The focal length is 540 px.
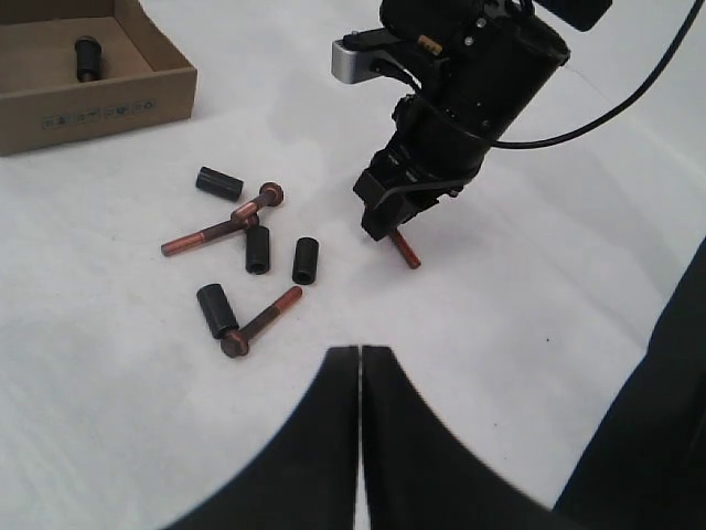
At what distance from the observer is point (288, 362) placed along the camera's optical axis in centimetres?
38.4

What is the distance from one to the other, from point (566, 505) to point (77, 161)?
1.449 feet

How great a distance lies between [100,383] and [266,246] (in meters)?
0.146

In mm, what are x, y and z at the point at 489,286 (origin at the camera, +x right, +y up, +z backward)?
(122, -40, -492)

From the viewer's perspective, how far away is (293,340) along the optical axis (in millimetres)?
396

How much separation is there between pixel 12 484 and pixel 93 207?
19.3 centimetres

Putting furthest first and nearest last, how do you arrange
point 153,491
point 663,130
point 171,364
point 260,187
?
1. point 663,130
2. point 260,187
3. point 171,364
4. point 153,491

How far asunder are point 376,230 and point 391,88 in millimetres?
277

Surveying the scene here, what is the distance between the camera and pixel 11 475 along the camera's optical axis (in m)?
0.293

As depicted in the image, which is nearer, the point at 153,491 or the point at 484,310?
the point at 153,491

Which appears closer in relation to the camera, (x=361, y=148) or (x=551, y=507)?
(x=551, y=507)

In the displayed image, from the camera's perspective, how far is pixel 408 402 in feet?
0.296

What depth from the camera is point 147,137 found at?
1.518 feet

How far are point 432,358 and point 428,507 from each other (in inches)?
14.66

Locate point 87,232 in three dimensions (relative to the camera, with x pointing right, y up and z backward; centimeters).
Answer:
(-19.0, 0.7, -39.3)

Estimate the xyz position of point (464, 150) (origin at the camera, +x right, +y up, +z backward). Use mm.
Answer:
(71, 58, -346)

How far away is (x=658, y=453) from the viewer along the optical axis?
17.38 inches

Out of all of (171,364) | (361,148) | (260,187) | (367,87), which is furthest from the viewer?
(367,87)

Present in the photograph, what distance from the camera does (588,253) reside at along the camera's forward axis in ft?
1.856

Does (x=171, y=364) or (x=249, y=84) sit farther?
(x=249, y=84)

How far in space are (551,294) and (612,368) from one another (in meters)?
0.081

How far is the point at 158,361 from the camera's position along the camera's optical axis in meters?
0.355

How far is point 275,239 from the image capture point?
0.445 meters
